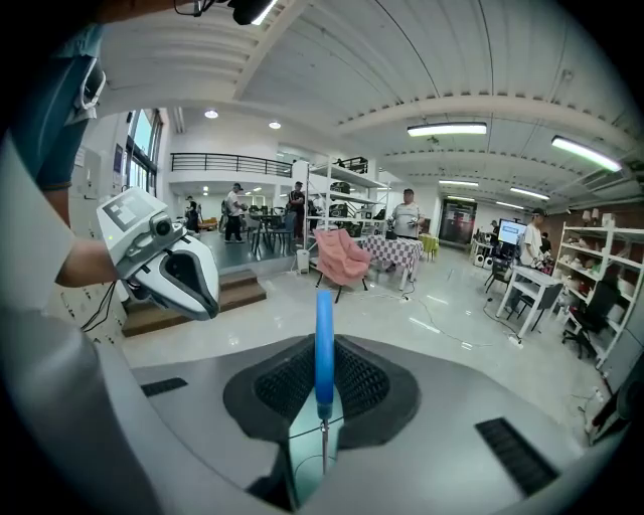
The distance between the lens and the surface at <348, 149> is 3.27 m.
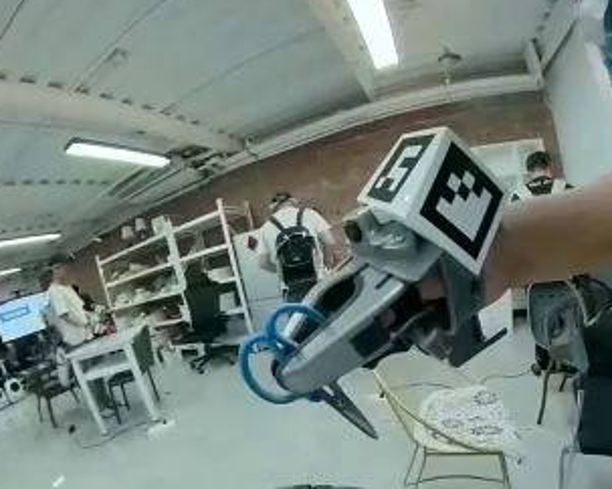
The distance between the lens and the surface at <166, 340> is 4.74 m.
